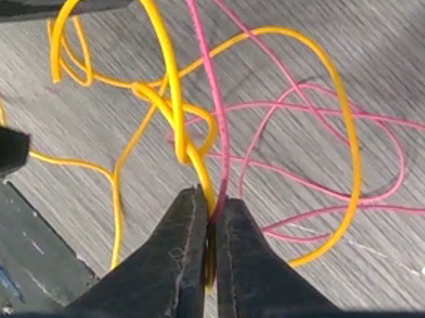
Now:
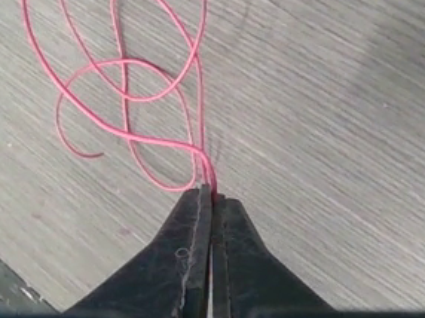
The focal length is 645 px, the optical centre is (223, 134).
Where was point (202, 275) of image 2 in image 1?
on the gripper
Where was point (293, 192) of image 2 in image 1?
out of view
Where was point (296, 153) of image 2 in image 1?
out of view
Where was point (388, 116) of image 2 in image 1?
out of view
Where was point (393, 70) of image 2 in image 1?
out of view
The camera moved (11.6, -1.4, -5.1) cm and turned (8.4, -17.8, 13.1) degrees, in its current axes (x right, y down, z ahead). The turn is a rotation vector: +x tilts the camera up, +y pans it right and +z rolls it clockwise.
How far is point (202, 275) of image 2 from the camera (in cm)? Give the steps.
Match in image 1: it moves with the camera, so can't triangulate
Estimated depth ≈ 9.6 cm
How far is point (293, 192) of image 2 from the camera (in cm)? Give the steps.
Match in image 1: out of view, so can't triangulate
Estimated depth ≈ 21.6 cm
